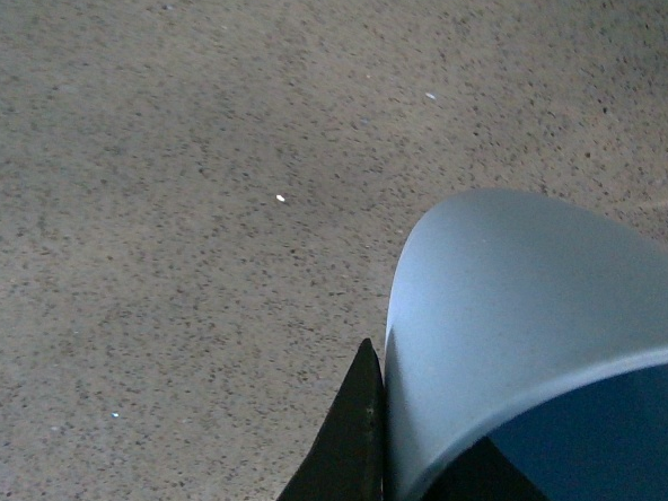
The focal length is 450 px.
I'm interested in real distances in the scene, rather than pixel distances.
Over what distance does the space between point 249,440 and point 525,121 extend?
0.242 m

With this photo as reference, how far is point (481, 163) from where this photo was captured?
0.254 meters

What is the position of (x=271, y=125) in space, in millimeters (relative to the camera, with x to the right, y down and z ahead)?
(-36, -71, 260)

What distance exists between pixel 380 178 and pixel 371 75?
0.059m

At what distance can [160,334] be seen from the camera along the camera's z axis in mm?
264

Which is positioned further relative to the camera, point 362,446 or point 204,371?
point 204,371

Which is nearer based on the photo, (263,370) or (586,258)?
(586,258)

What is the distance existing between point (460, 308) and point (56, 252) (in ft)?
0.865

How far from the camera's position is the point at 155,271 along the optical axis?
0.264 metres

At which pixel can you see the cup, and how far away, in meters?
(508, 314), 0.074 meters

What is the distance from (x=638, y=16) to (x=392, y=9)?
13.6 centimetres

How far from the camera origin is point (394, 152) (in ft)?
0.840

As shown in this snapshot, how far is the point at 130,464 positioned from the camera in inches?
10.45

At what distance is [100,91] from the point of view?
26.6 cm

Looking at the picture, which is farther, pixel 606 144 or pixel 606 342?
pixel 606 144

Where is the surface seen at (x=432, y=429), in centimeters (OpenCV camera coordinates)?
(1.5, 2.7, 6.6)

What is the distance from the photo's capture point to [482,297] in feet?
0.269

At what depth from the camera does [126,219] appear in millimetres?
265
